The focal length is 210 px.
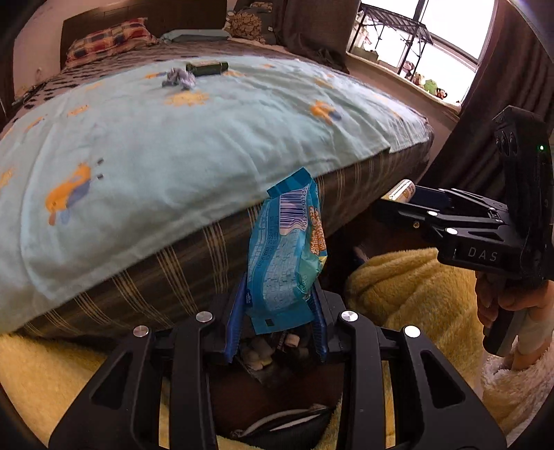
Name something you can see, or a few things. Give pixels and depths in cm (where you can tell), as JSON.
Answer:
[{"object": "window", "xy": [432, 45]}, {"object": "blue snack wrapper", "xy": [287, 249], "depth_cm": 11.5}]

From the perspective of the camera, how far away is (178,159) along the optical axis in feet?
0.474

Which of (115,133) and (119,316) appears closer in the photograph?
(119,316)

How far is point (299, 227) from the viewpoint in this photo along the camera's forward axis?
122 mm

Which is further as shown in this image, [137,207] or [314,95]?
[314,95]

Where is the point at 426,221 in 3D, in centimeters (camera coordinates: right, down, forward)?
(9.7, -0.1, 11.4)

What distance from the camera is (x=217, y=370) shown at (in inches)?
16.71

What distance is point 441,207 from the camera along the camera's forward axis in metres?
0.164

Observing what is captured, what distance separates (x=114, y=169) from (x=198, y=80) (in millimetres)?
259

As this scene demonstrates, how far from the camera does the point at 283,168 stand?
187 millimetres

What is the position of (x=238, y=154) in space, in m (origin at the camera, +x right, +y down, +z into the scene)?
(-0.032, -0.056, 0.167)

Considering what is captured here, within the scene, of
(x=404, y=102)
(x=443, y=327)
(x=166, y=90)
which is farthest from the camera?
(x=404, y=102)

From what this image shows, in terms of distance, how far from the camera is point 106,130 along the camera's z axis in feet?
0.498

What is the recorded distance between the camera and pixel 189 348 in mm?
57

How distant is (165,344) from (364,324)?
2.95 inches

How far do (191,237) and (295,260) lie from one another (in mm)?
82

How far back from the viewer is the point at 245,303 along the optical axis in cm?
10.4

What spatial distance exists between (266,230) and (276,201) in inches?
0.82
